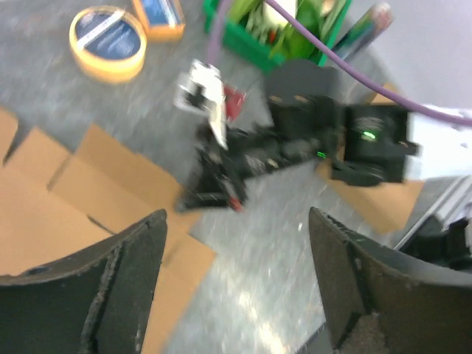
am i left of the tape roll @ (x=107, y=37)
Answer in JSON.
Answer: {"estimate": false}
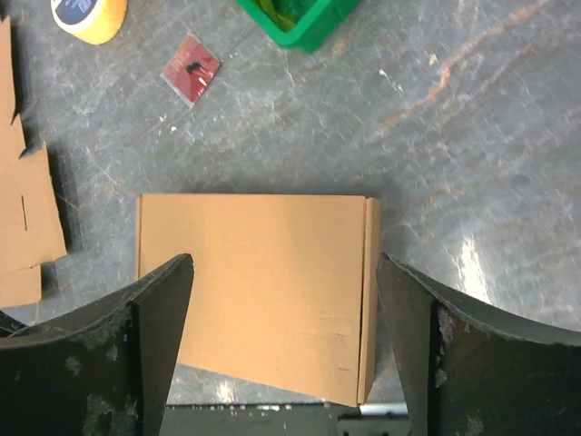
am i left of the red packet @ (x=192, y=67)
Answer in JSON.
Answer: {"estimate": false}
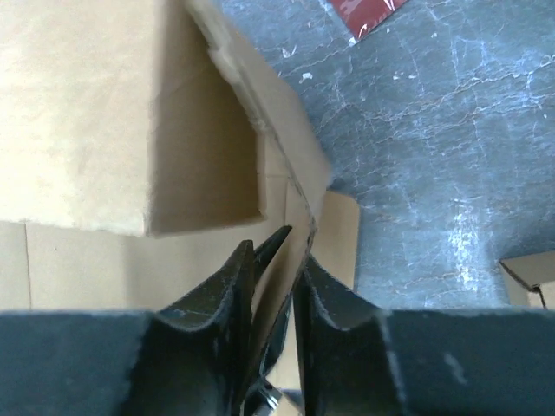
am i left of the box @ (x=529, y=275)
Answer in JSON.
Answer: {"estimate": true}
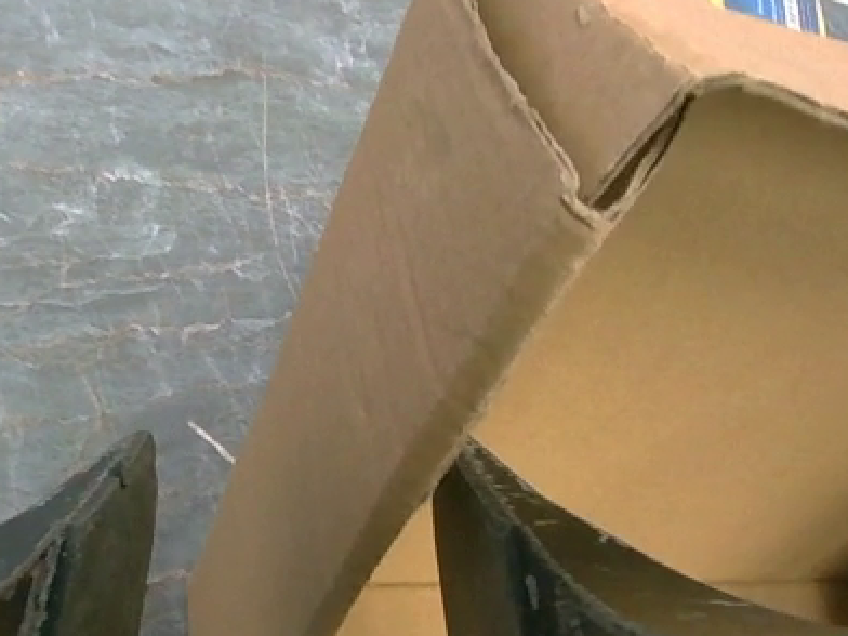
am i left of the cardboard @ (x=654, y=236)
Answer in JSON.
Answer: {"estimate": true}
